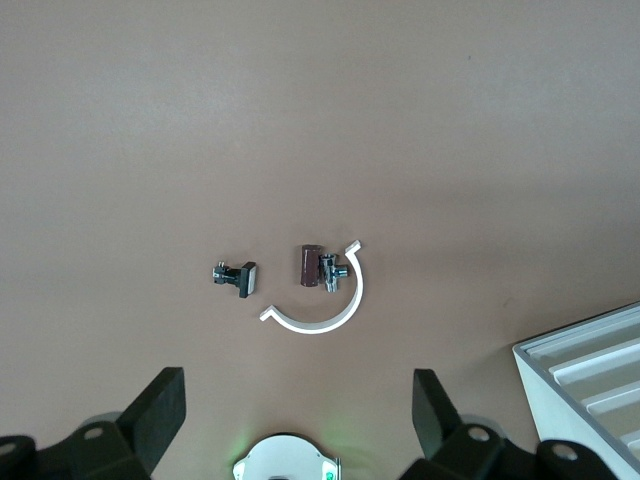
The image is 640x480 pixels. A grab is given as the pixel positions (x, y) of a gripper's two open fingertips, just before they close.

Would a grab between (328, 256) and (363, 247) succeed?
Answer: No

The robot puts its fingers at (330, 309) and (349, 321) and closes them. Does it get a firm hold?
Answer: Yes

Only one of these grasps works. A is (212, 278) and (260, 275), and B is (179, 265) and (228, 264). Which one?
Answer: A

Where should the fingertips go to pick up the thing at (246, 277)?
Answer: [[236, 301], [244, 252]]

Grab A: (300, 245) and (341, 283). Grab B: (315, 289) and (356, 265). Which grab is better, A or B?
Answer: A

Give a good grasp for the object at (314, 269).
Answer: [[315, 289], [329, 246]]

